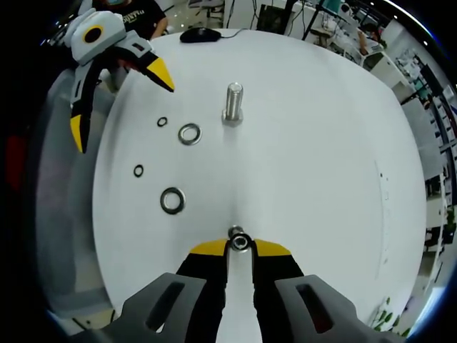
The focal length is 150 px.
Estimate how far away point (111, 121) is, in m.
0.21
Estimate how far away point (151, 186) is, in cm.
18.8
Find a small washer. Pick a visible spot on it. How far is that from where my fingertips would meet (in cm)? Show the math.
Where the fingertips would meet: at (238, 244), depth ≈ 12.5 cm
Small washer: at (170, 191), depth ≈ 18.7 cm
Forward = object depth - fingertip depth = 18.7 - 12.5 = 6.2 cm
Right of the fingertips ≈ -8.8 cm
Down from the fingertips ≈ -4.0 cm
Straight-line distance = √(forward² + right² + down²) = √(6.2² + (-8.8)² + (-4.0)²) = 11.5 cm
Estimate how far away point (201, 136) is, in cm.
20.9
